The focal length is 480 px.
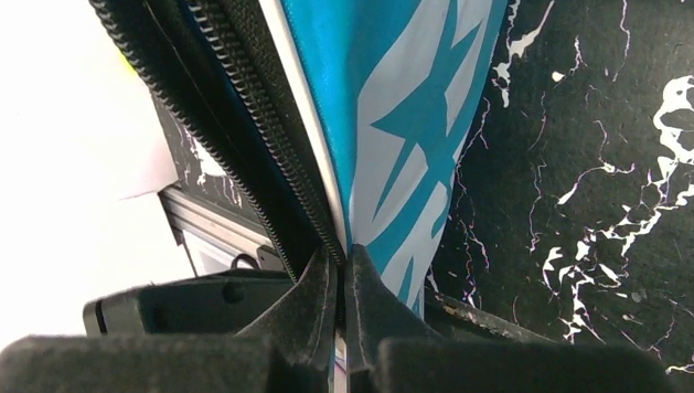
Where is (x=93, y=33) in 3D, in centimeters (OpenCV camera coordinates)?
(-30.3, -19.4, 56.4)

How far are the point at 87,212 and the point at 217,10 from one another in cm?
62.7

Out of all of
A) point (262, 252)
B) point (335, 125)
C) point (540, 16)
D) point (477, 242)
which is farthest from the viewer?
point (262, 252)

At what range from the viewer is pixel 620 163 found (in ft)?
0.84

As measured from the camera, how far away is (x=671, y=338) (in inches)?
11.16

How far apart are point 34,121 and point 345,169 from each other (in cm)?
56.1

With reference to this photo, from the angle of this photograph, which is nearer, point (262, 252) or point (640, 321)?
point (640, 321)

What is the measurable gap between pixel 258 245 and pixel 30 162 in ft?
0.92

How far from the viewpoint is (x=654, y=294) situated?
27.7cm

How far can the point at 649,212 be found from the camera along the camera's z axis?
10.13 inches

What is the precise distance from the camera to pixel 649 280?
0.28 meters

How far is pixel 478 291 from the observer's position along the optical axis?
373 mm

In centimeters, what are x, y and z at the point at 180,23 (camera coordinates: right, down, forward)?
(-2.9, -3.0, 8.3)

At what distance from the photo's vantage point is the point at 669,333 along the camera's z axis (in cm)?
28.3

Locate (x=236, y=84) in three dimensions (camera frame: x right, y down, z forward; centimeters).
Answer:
(-2.1, -2.1, 9.0)

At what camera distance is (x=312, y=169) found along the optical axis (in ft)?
0.36

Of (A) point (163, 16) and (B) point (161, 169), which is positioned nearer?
(A) point (163, 16)

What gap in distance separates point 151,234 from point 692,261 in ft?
2.13

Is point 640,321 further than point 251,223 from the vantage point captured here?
No

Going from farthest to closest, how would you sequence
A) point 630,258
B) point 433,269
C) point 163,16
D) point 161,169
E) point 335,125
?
point 161,169
point 433,269
point 630,258
point 335,125
point 163,16

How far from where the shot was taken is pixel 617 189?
26.2 cm

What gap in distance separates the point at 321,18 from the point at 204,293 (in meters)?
0.11

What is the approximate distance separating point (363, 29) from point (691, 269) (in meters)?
0.25
